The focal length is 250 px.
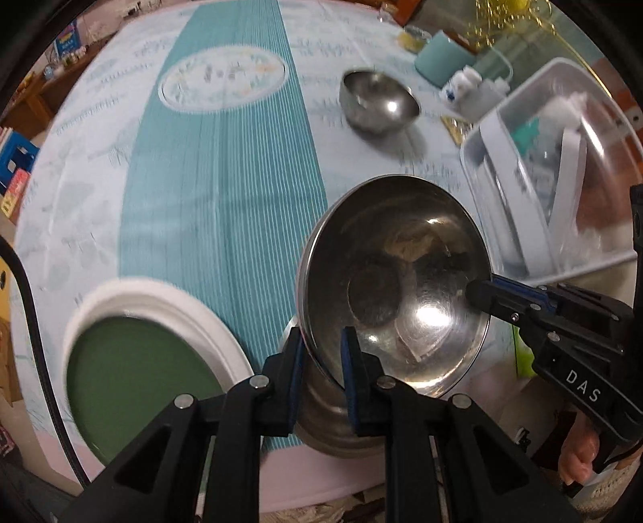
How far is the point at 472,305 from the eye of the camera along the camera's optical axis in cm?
13.6

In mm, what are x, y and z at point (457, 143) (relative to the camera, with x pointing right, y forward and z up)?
(234, 333, 220)

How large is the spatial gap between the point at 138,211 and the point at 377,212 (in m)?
0.239

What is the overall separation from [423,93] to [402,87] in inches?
6.15

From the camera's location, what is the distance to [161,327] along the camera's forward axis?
0.530 feet

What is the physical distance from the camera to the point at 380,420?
6.3cm

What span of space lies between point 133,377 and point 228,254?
14.8 centimetres

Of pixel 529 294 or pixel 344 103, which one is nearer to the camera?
pixel 529 294

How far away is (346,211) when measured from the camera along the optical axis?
123 millimetres

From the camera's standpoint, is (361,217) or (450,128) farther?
(450,128)

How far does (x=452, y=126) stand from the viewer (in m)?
0.340

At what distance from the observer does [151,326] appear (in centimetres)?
16.0

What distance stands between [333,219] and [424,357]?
99 mm

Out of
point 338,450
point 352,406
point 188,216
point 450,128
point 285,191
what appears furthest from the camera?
point 450,128

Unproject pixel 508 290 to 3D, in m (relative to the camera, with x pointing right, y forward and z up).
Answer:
(0.107, 0.110, -0.010)

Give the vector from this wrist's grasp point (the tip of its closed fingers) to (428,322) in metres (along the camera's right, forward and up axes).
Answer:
(0.069, 0.015, 0.003)

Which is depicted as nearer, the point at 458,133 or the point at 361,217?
the point at 361,217

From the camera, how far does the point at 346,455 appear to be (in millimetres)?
161

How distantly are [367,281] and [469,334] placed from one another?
76 millimetres

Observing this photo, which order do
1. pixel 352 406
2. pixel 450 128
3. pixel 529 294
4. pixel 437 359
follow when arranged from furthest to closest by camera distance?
1. pixel 450 128
2. pixel 437 359
3. pixel 529 294
4. pixel 352 406

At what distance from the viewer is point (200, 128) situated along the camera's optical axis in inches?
9.38

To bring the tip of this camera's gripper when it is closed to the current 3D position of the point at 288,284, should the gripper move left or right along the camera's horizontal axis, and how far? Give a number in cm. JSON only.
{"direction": "left", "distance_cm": 2.9}

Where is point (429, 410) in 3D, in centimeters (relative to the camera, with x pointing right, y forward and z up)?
(3.5, 6.4, -4.4)

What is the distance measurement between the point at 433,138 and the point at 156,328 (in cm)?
43.7

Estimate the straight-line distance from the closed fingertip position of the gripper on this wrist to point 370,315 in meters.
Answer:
0.034

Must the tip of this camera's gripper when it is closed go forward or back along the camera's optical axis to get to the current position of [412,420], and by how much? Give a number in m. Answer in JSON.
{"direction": "back", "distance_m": 0.074}

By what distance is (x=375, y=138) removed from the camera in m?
0.291
